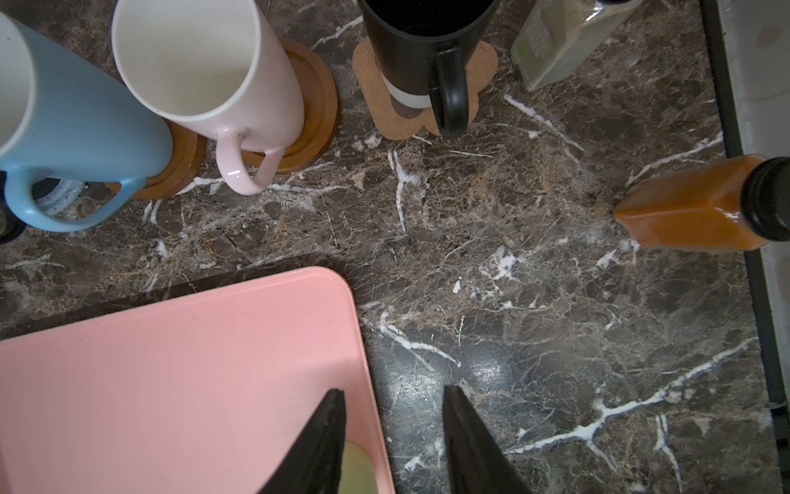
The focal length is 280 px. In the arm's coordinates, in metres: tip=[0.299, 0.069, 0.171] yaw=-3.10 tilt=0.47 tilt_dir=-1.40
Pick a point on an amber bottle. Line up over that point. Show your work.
Amber bottle: pixel (692, 218)
Where the gripper would land: (403, 302)
Gap right in the picture ≈ 0.192 m
Gap up in the picture ≈ 0.066 m
Picture right, in the arm's axes = (cos(yaw), sin(yaw)) = (cos(-3.10), sin(-3.10)) = (-0.999, -0.042)
Picture up, in the arm's axes = (-sin(yaw), cos(yaw)) = (0.042, -0.999)
Move = gap right * picture right + gap up * picture up = 0.192 * (-0.999, -0.042) + 0.066 * (0.042, -0.999) = (-0.189, -0.074) m
Target = tip + move = (0.299, 0.069) + (-0.189, -0.074) = (0.110, -0.005) m
Length of the move = sqrt((-0.189)^2 + (-0.074)^2) = 0.203 m
Lined up before the move (within 0.02 m)? 0.203 >= 0.02, so no
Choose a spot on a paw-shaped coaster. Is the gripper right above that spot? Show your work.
Paw-shaped coaster: pixel (381, 98)
Where the gripper would land: (403, 302)
Gap right in the picture ≈ -0.019 m
Gap up in the picture ≈ 0.173 m
Picture right, in the arm's axes = (cos(yaw), sin(yaw)) = (cos(-3.10), sin(-3.10)) = (-0.999, -0.042)
Picture up, in the arm's axes = (-sin(yaw), cos(yaw)) = (0.042, -0.999)
Move = gap right * picture right + gap up * picture up = -0.019 * (-0.999, -0.042) + 0.173 * (0.042, -0.999) = (0.026, -0.172) m
Target = tip + move = (0.299, 0.069) + (0.026, -0.172) = (0.325, -0.103) m
Length of the move = sqrt(0.026^2 + (-0.172)^2) = 0.174 m
Lined up (within 0.02 m)? 0.174 >= 0.02, so no
